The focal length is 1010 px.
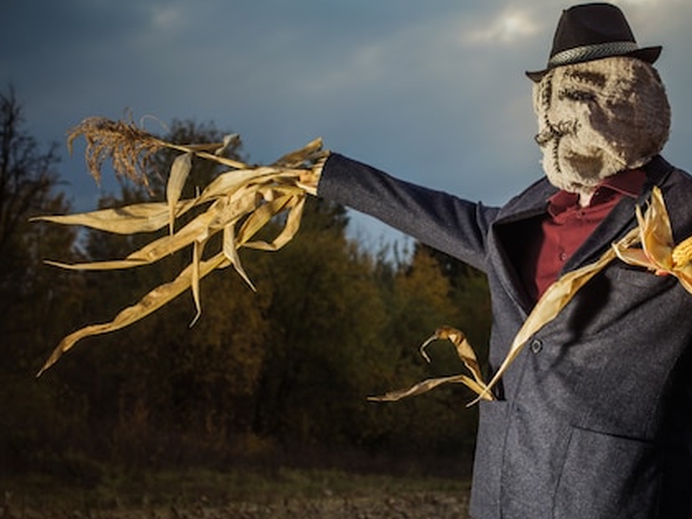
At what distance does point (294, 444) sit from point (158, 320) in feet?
11.8

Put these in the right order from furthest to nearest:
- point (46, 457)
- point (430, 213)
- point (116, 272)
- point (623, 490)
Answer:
point (116, 272)
point (46, 457)
point (430, 213)
point (623, 490)

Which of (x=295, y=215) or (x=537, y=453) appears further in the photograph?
(x=295, y=215)

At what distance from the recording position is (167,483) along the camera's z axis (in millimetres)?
15155

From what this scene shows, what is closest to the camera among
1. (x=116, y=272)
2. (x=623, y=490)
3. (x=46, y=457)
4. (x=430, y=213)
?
(x=623, y=490)

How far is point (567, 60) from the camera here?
8.71 feet

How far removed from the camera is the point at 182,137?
23.0m

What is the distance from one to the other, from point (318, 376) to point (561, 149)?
2018 centimetres

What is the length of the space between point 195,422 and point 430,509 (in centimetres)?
801

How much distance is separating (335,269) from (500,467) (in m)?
20.1

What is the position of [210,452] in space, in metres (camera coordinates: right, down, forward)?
(-2.31, 3.28, 17.34)

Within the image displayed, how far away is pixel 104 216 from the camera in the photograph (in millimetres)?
2950

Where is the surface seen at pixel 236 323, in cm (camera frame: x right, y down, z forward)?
(-215, 126, 1999)

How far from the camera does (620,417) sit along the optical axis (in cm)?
239

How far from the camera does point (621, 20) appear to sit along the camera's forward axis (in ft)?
8.85

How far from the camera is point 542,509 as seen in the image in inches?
96.5

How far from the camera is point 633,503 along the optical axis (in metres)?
2.34

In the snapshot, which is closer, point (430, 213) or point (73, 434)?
point (430, 213)

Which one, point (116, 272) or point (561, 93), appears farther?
point (116, 272)

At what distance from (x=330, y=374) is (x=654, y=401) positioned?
20347 mm

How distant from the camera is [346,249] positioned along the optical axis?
23594mm

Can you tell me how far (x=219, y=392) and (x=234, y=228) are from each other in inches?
682

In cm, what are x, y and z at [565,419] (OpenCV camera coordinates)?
(54, 39, 244)
